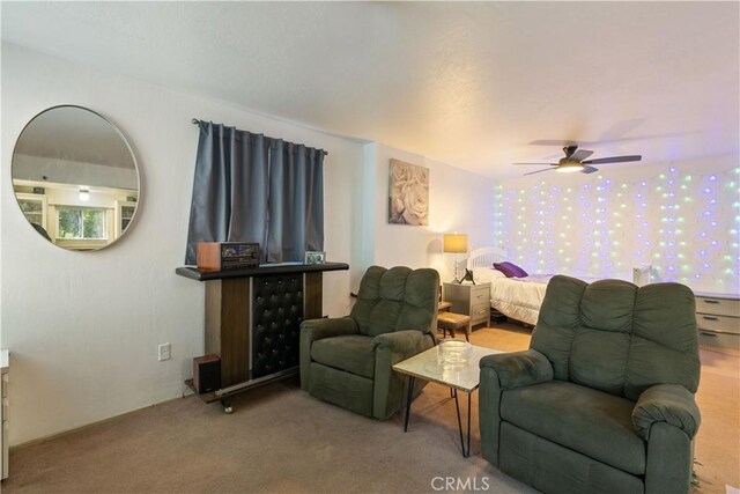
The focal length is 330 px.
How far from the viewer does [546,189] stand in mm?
5926

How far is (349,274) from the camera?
13.1ft

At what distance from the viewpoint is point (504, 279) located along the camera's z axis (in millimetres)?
5008

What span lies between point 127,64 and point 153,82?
0.88 ft

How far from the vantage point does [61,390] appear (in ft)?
7.28

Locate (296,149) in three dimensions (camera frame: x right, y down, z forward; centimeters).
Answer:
(-74, -98, 336)

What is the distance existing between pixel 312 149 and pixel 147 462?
2.82 metres

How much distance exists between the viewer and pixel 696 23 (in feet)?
5.77

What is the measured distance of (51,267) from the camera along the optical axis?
2176mm

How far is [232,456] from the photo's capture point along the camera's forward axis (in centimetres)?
201

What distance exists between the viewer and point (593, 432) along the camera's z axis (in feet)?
5.12

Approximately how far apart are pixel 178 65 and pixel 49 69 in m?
0.79

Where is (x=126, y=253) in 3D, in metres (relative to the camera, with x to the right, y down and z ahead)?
(-1.79, 0.05, 2.46)

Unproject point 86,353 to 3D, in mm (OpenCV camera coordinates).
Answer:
(-1955, 733, 2303)

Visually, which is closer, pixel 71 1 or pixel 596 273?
pixel 71 1

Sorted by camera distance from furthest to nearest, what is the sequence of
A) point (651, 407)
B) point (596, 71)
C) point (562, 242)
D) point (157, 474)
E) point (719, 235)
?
point (562, 242)
point (719, 235)
point (596, 71)
point (157, 474)
point (651, 407)

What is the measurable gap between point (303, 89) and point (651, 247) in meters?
5.45

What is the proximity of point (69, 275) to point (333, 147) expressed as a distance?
2582 millimetres

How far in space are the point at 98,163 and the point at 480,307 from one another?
456 centimetres

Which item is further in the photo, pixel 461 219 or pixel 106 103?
pixel 461 219

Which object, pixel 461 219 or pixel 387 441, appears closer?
pixel 387 441

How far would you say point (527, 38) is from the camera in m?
1.90

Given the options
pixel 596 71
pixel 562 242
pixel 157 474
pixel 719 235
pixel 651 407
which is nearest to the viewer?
pixel 651 407
